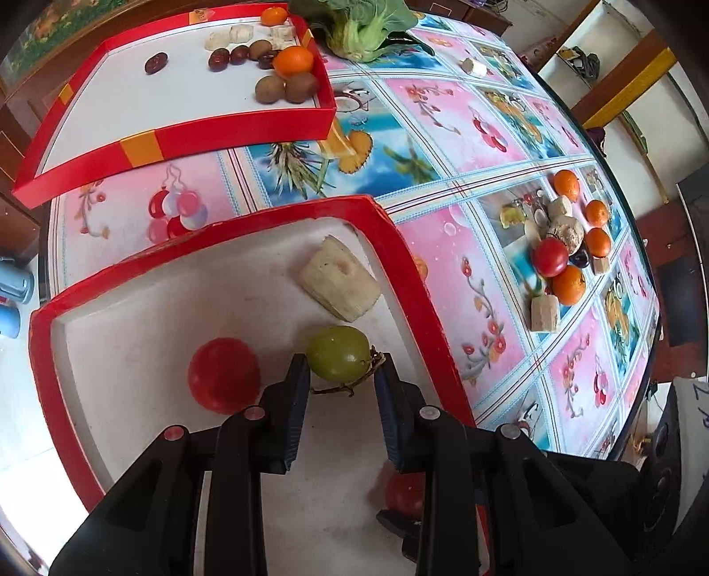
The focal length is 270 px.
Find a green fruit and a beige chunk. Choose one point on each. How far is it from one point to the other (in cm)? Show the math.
Green fruit: at (338, 355), depth ≈ 11.0 cm
Beige chunk: at (336, 278), depth ≈ 12.0 cm
Gap in the image plane ≈ 3.2 cm
Depth gap = 12.0 − 11.0 = 1.0 cm
Total distance = √(gap in the image plane² + depth gap²) = √(3.2² + 1.0²) = 3.4 cm
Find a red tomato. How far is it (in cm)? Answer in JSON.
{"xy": [222, 372], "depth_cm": 9.6}
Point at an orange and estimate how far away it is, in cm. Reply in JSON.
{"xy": [294, 60], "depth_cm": 15.4}
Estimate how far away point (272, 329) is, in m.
0.131
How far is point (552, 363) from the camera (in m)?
0.171
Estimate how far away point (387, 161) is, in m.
0.177
